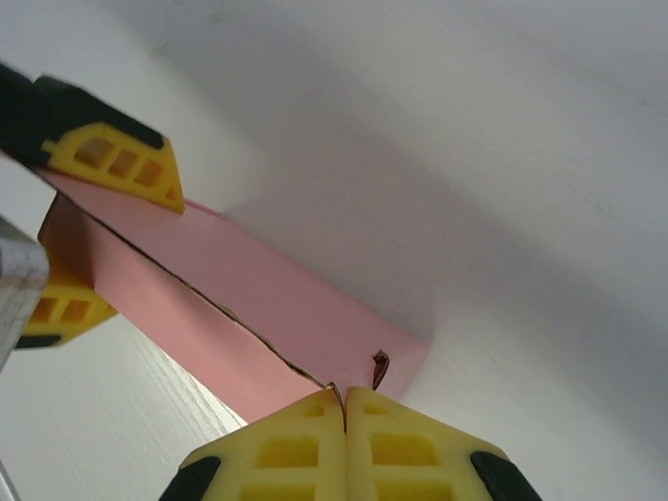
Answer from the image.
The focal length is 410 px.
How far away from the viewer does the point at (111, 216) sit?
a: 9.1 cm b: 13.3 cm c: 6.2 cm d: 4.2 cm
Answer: b
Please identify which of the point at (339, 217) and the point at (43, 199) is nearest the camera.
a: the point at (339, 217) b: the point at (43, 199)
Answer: a
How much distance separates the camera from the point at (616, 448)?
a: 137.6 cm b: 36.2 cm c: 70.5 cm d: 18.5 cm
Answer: d
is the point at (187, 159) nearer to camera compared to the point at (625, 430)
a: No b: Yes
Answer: a
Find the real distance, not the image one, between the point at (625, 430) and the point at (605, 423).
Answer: 0.8 cm
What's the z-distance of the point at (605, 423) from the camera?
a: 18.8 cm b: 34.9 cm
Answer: a
